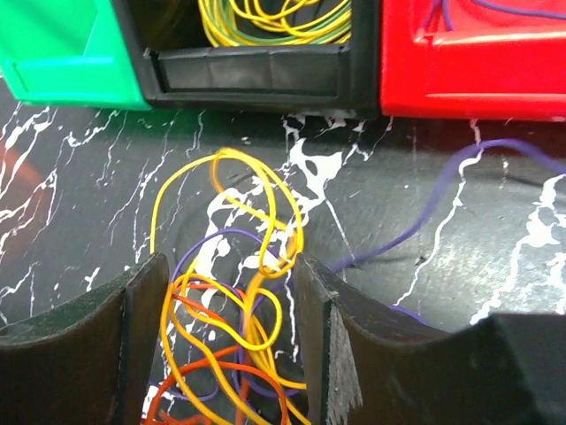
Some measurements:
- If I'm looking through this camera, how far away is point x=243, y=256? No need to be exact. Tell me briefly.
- 19 cm or so.
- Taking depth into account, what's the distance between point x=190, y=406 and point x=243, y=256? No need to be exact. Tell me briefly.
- Roughly 8 cm.
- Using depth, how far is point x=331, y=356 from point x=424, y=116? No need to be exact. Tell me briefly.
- Roughly 10 cm in a straight line.
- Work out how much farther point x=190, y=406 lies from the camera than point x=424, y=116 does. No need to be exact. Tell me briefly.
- Point x=190, y=406 is farther by 3 cm.
